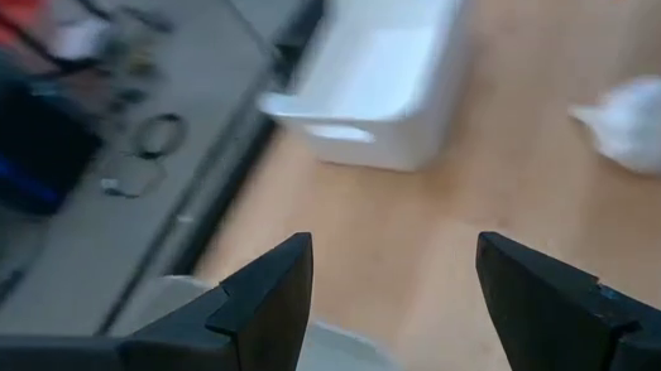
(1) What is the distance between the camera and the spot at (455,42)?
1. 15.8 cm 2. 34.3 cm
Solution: 2.
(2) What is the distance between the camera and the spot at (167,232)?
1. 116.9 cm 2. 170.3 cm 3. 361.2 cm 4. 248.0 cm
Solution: 2.
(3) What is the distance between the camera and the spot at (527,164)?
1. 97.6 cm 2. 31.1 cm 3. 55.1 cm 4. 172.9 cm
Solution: 2.
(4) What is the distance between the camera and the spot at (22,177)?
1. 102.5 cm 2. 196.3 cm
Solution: 2.
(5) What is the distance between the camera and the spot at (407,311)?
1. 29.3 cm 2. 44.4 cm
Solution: 1.
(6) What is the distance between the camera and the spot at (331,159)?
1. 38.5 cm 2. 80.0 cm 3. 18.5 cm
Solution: 1.
